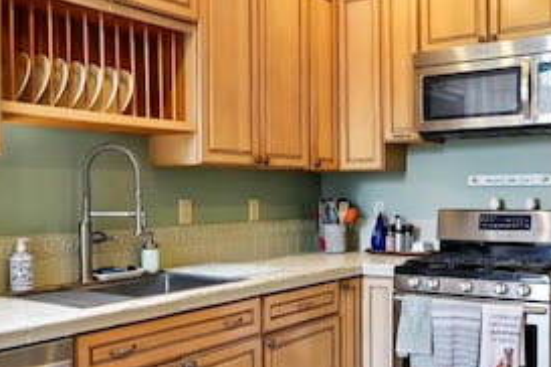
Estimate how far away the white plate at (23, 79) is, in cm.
225.8
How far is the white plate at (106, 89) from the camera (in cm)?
252.5
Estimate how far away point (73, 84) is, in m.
2.410
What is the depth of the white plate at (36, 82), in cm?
229.7
